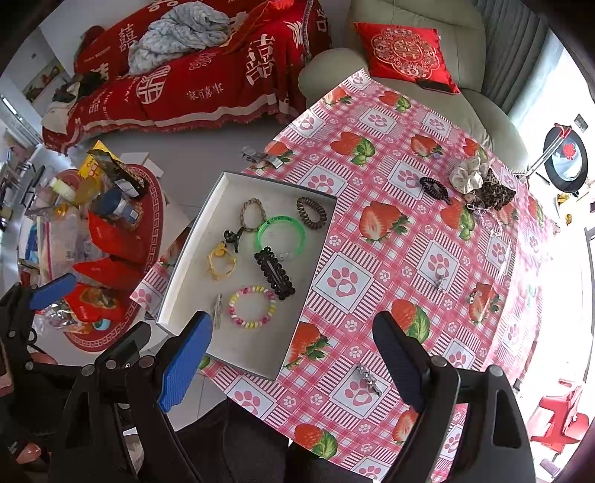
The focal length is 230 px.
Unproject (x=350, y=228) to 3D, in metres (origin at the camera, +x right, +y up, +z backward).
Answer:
(0.102, 0.043, -0.383)

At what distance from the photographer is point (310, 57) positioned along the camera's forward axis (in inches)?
28.41

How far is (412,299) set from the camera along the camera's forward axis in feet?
1.102

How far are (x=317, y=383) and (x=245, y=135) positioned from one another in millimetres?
1294

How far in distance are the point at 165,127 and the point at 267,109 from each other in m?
0.759

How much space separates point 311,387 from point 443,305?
0.853 feet

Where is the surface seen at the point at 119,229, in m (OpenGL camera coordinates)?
(-0.559, 0.081, -0.590)

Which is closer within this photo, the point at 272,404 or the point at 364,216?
the point at 272,404

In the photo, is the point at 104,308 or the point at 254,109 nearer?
the point at 104,308

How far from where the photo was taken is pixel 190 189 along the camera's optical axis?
3.727 feet

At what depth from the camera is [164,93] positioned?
941mm

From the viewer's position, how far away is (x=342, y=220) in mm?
390

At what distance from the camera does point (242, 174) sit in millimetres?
394

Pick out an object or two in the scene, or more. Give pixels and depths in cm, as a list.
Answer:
- shallow white cardboard tray (242, 353): 33.0 cm
- small silver metal hair clip (368, 379): 30.4 cm
- pink strawberry-print tablecloth (409, 230): 37.1 cm

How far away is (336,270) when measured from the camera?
36.3 cm

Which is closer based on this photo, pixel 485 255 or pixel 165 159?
pixel 485 255

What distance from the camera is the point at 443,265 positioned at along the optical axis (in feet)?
1.136

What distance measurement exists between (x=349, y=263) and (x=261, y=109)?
3.326ft
